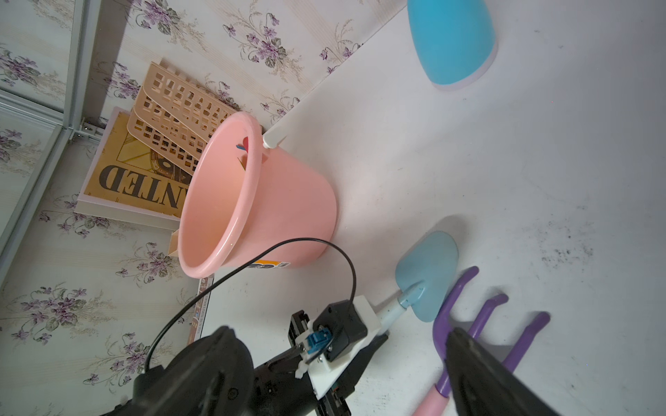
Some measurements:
Centering the tool tip on the fork at (485, 316) calls for a sideways translation of 137 millimetres to the right.
Lining my fingers up with the trowel at (427, 273) takes a sideways move of 105 millimetres to the right.
Looking through the camera, the trowel at (427, 273) is about 271 millimetres away.
